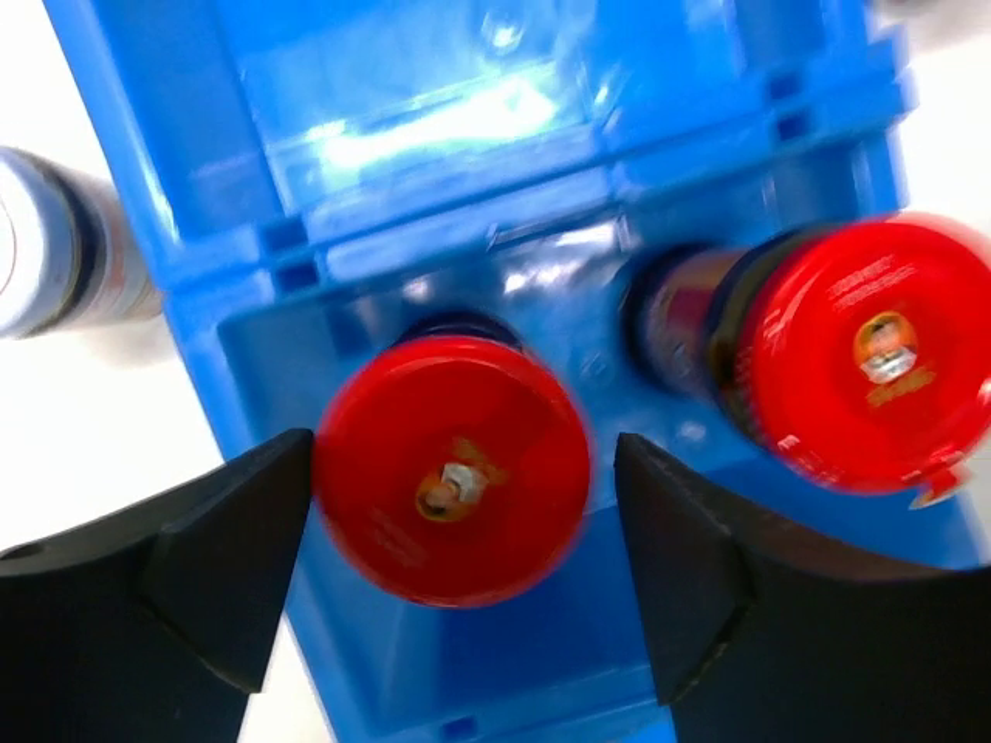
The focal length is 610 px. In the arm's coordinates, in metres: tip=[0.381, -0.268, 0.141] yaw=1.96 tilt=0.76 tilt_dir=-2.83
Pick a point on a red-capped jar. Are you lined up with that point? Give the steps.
Red-capped jar: at (452, 493)
Going straight down, the gripper lands at: (461, 445)
Error right in the picture ≈ -0.003 m
Error up in the picture ≈ -0.007 m
Picture right, in the arm's axes = (cos(yaw), sin(yaw)) = (cos(1.96), sin(1.96)) = (-0.379, 0.925)
Picture up, in the arm's axes = (-sin(yaw), cos(yaw)) = (-0.925, -0.379)
Move = error right × picture right + error up × picture up = -0.003 × (-0.379, 0.925) + (-0.007) × (-0.925, -0.379) = (0.008, 0.000) m
Goal = tip + move = (0.381, -0.268) + (0.008, 0.000) = (0.389, -0.268) m
Length of the move = √(0.008² + 0.000²) = 0.008 m
Lined up (within 0.02 m)? 0.008 < 0.02, so yes
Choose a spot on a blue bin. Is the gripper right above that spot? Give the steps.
Blue bin: at (188, 140)
Going straight down, the gripper lands at: (461, 445)
Error right in the picture ≈ -0.078 m
Error up in the picture ≈ 0.083 m
Picture right, in the arm's axes = (cos(yaw), sin(yaw)) = (cos(1.96), sin(1.96)) = (-0.379, 0.925)
Picture up, in the arm's axes = (-sin(yaw), cos(yaw)) = (-0.925, -0.379)
Move = error right × picture right + error up × picture up = -0.078 × (-0.379, 0.925) + 0.083 × (-0.925, -0.379) = (-0.047, -0.104) m
Goal = tip + move = (0.381, -0.268) + (-0.047, -0.104) = (0.334, -0.372) m
Length of the move = √((-0.047)² + (-0.104)²) = 0.114 m
Lined up (within 0.02 m)? 0.114 ≥ 0.02, so no
